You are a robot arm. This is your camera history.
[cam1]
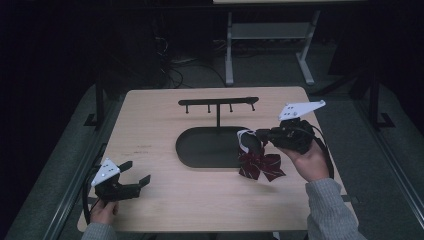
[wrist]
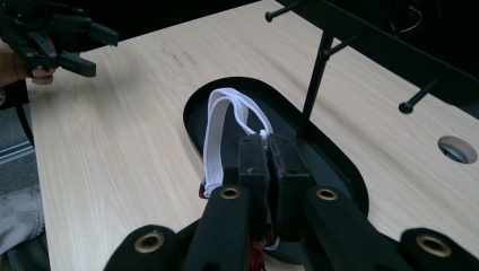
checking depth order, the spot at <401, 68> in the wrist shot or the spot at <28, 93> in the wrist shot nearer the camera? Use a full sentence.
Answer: Checking the spot at <401, 68> in the wrist shot against the spot at <28, 93> in the wrist shot, the one with less depth is the spot at <401, 68> in the wrist shot.
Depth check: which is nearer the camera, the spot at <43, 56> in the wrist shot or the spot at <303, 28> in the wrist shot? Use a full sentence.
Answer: Of the two, the spot at <43, 56> in the wrist shot and the spot at <303, 28> in the wrist shot, the one nearest the camera is the spot at <43, 56> in the wrist shot.
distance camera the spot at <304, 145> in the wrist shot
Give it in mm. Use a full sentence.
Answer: Along the camera's viewing axis, the spot at <304, 145> in the wrist shot is 350 mm out.
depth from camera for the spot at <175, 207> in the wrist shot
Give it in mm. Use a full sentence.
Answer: The camera is separated from the spot at <175, 207> in the wrist shot by 299 mm.
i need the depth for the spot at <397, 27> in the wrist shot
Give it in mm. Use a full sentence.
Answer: The spot at <397, 27> in the wrist shot appears at a camera distance of 1347 mm.
